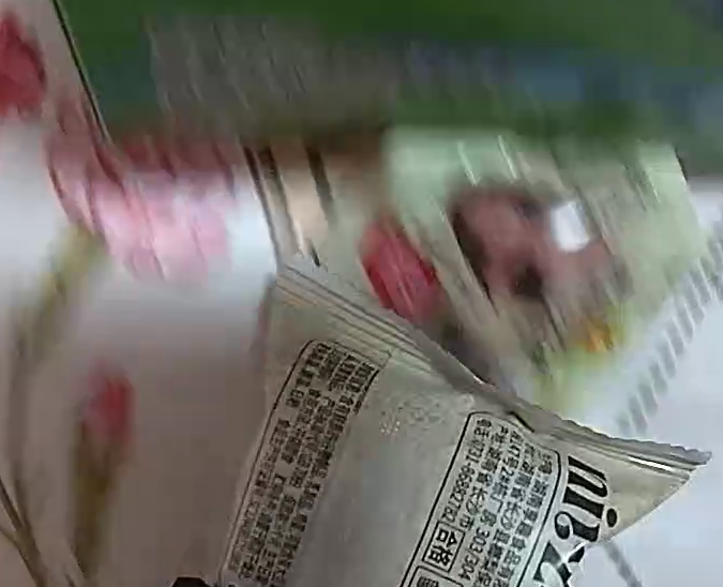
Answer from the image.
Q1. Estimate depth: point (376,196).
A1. 123 mm.

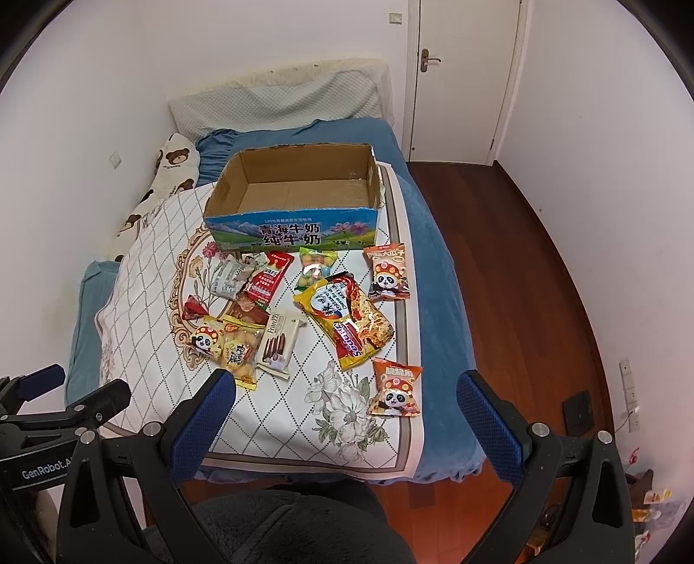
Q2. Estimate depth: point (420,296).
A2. 491 mm.

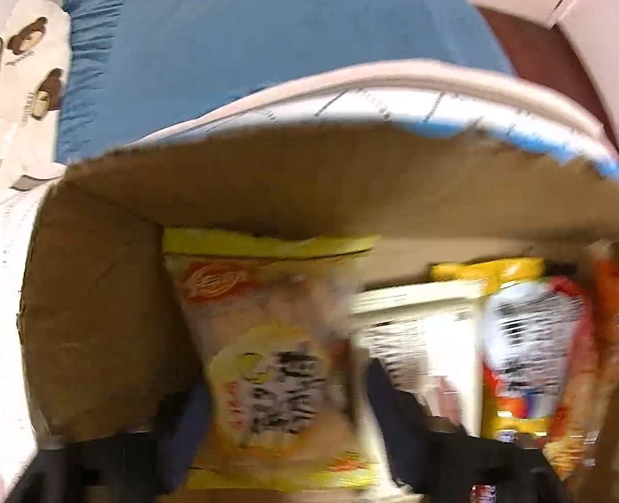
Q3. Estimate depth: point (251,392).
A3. 93 mm.

